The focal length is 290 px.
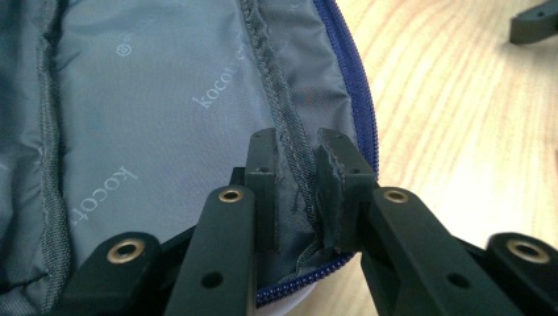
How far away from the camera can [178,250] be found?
2.68 inches

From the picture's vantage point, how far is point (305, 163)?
0.110m

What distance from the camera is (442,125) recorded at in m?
0.145

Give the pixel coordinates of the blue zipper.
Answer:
(358, 99)

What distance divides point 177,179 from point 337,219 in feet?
0.218

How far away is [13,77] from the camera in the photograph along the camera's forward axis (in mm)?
121

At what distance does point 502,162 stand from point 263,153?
0.416 ft

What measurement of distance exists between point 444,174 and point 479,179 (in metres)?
0.018

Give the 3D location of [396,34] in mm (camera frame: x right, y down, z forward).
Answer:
(68, -72, 165)

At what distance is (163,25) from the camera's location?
0.483 feet

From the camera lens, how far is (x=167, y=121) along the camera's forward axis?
4.91 inches

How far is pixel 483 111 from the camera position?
152mm

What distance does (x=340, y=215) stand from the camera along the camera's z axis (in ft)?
0.271

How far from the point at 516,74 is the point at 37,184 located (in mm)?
241

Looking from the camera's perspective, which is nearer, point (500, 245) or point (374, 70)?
point (500, 245)

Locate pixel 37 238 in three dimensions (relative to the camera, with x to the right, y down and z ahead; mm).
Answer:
(-83, 28, 97)

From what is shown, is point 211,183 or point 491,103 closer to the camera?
point 211,183

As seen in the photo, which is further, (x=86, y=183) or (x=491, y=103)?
(x=491, y=103)
